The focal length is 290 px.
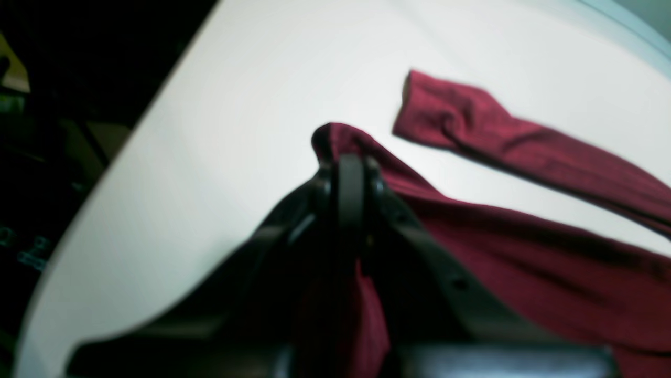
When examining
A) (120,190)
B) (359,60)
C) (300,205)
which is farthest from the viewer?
(359,60)

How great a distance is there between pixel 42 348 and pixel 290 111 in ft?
0.768

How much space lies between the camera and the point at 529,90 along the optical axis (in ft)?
1.036

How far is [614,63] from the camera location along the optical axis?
359 millimetres

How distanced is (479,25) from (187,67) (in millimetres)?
340

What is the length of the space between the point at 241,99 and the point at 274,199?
0.347 feet

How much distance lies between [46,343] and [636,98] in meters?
0.593

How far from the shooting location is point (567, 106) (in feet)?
1.029

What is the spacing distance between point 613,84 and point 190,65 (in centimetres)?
48.0

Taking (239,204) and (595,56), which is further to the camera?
(595,56)

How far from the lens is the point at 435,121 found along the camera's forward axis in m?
0.278

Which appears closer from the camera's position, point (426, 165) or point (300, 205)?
point (300, 205)

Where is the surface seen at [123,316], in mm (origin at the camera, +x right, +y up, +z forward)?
(-138, -79, 178)

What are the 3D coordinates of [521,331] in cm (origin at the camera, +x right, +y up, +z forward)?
(3.2, -2.5, 5.0)

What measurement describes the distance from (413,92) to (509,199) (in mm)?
136

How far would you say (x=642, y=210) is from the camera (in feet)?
0.882

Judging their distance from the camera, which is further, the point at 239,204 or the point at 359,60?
the point at 359,60

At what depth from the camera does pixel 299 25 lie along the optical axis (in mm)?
310

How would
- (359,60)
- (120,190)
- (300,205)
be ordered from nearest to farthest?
(300,205)
(120,190)
(359,60)

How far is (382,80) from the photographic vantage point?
29.3 centimetres

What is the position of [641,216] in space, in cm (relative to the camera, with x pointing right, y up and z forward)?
(29.0, -2.4, 27.0)

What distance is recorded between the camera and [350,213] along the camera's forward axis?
104 millimetres

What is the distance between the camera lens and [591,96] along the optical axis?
1.067 ft
